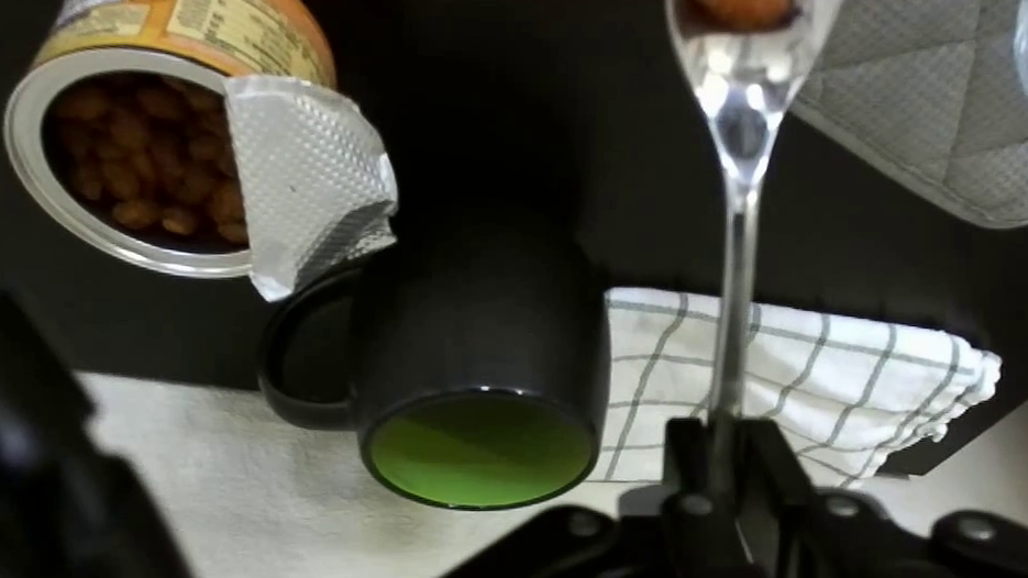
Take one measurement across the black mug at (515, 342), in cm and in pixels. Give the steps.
True span ≈ 11.5 cm
Edge pixels: (360, 448), (602, 284)
Span in the image = √((602 − 360)² + (448 − 284)²) = 292 px
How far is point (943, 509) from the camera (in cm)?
58.4
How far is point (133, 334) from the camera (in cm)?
39.5
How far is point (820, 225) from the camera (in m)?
0.364
